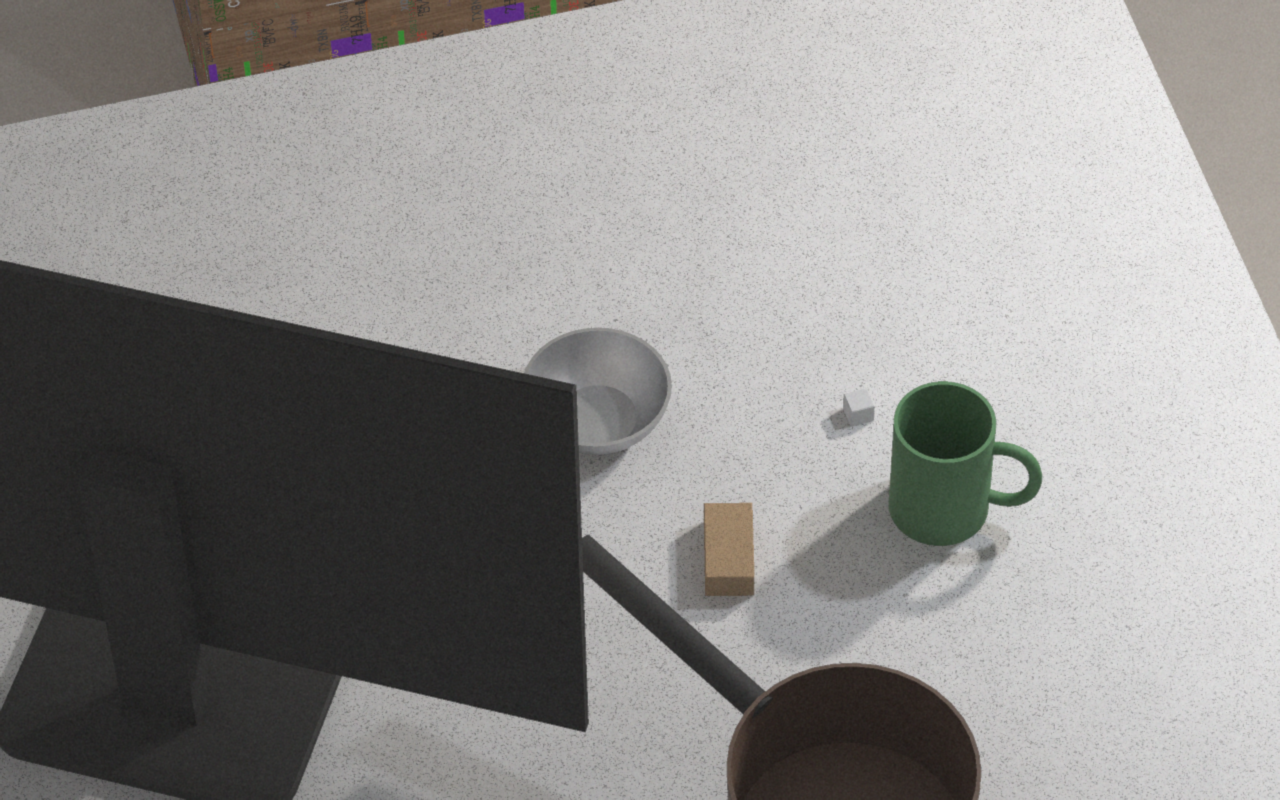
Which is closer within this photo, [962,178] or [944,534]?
[944,534]

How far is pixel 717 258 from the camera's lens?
3200 millimetres

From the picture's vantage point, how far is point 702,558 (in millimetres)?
3029

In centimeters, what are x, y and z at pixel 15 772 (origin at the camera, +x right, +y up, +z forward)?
(-43.3, -25.8, 292.4)

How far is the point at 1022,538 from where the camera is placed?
9.964 ft

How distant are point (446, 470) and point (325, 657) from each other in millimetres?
267

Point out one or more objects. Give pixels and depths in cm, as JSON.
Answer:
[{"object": "block", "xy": [858, 407], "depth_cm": 308.8}, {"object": "bowl", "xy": [608, 385], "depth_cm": 312.0}]

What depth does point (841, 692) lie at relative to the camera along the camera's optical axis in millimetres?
2879

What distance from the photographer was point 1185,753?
2.923m

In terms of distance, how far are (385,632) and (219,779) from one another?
18.1 cm

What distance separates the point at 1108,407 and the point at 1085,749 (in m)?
0.301

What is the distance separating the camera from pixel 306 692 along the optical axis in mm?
2950

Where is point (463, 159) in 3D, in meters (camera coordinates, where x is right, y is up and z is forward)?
(-0.137, 0.186, 3.263)

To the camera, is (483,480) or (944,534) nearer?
(483,480)

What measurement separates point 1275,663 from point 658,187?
0.621 m

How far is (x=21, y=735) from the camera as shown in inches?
115.38

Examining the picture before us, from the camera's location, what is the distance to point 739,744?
2839 millimetres
